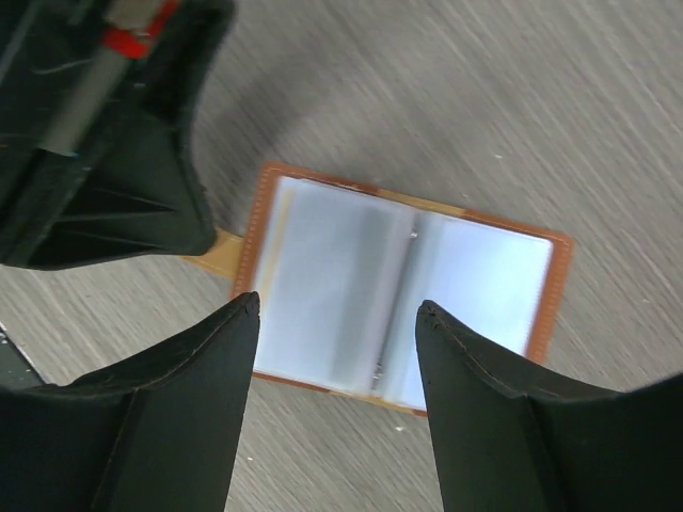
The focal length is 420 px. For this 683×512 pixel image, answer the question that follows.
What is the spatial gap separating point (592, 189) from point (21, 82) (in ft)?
0.74

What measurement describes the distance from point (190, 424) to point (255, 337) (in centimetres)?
6.2

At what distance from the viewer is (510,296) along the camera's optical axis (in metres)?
0.21

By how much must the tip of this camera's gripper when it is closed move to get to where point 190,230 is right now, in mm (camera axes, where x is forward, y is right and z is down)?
(21, -59, -28)

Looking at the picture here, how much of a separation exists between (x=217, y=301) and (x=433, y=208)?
0.12 metres

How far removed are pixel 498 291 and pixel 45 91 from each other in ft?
0.63

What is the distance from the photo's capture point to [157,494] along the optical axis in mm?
75

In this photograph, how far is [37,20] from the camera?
0.07 m

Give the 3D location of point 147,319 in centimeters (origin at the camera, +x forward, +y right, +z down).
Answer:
(20.8, -9.8, 3.2)

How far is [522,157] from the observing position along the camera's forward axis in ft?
0.68

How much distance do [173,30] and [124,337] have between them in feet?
0.55

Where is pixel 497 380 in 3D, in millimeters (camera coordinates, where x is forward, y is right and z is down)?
(76, 28, 23)

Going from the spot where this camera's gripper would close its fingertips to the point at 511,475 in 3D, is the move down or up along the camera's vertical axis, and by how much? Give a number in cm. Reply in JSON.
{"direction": "down", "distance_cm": 1.8}

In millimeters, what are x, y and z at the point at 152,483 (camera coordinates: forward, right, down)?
(71, -33, 39)

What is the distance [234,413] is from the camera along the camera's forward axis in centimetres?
11.8

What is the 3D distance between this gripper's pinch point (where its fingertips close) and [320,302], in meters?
0.06

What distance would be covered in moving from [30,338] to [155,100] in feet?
0.55

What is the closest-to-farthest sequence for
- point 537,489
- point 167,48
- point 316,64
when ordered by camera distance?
point 537,489
point 167,48
point 316,64

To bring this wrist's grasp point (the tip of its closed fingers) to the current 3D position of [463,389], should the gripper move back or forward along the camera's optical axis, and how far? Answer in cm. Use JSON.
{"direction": "back", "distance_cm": 5.9}

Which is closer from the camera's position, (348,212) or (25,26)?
(25,26)

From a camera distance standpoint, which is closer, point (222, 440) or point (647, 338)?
point (222, 440)

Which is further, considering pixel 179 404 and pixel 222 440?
pixel 222 440

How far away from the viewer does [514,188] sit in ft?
0.68

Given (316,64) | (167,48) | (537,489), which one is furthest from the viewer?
(316,64)

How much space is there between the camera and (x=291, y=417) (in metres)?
0.21

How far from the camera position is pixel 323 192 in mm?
205

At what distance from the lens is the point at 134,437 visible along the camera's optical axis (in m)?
0.06
